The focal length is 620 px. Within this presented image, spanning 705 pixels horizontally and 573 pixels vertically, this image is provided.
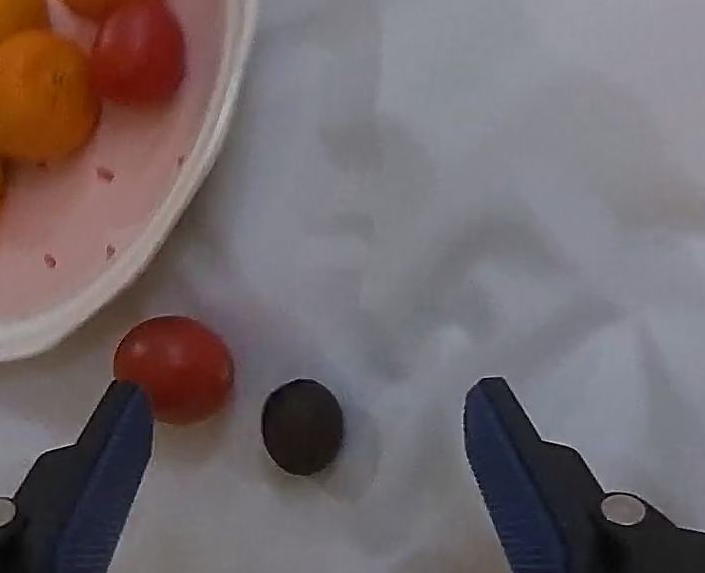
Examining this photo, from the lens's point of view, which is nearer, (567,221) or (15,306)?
(567,221)

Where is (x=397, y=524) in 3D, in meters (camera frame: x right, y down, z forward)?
(0.012, 0.059, 0.144)

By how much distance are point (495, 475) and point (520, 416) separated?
0.011 metres

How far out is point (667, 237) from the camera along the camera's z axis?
132mm

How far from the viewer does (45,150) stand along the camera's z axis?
0.597ft

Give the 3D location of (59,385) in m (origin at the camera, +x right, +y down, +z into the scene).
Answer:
(-0.095, 0.034, 0.184)

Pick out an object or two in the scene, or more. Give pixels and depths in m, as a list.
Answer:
- plate (173, 209): 0.151 m
- dark grape (300, 426): 0.149 m
- red tomato (175, 369): 0.153 m

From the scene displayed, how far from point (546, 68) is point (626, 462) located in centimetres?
9.7

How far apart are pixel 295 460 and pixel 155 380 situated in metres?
0.042

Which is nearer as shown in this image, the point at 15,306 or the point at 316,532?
the point at 316,532

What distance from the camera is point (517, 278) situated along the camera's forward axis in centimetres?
14.4

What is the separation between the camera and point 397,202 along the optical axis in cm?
15.6

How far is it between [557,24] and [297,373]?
11.4cm

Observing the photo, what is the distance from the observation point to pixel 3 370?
0.626ft

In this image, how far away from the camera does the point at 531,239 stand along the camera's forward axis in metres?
0.143

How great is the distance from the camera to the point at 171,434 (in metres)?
0.171

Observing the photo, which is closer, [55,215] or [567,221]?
[567,221]

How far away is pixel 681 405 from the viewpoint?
124mm
